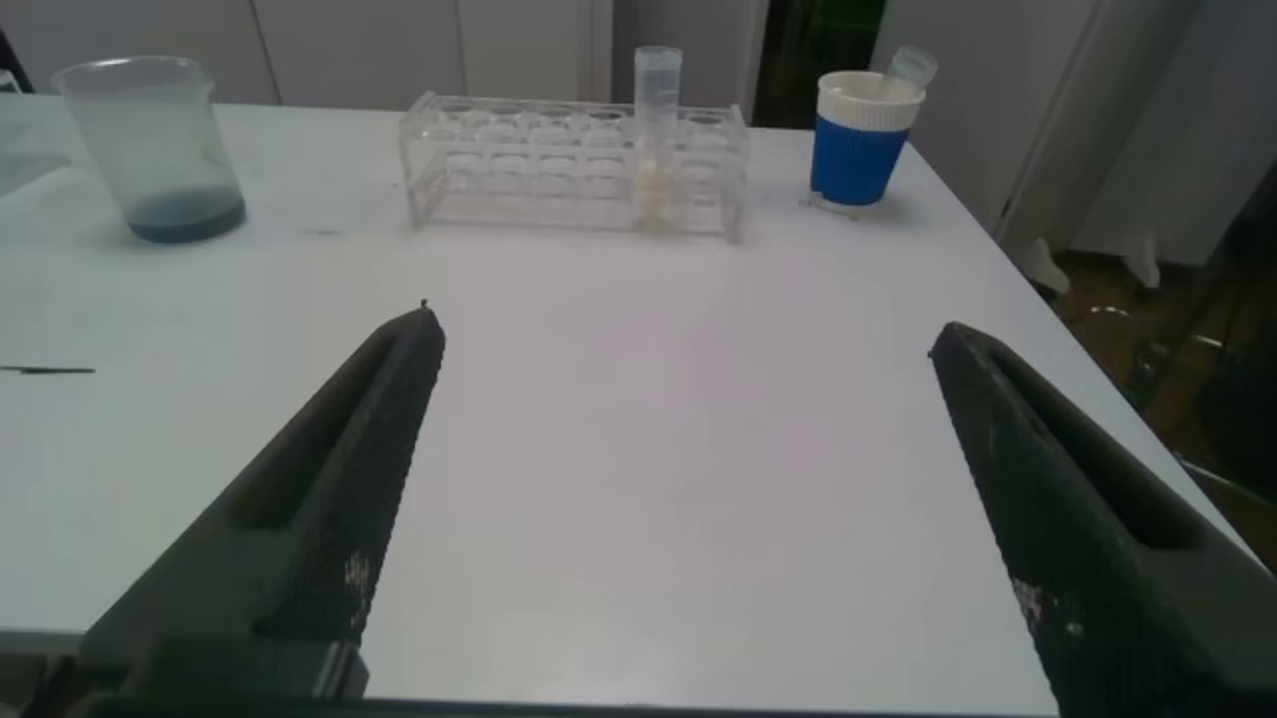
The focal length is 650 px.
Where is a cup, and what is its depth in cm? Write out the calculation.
Position in the image: (140, 98)
Opposite edges: (126, 58), (174, 242)
Apparent size = sqrt((174 - 126)**2 + (242 - 58)**2) = 190 px
Physical size ~ 11.8 cm
Distance = focal length * physical size / apparent size = 650 * 11.8 / 190 = 40.4 cm
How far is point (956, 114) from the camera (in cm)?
145.3
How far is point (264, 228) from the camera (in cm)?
46.1
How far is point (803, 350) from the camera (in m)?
0.371
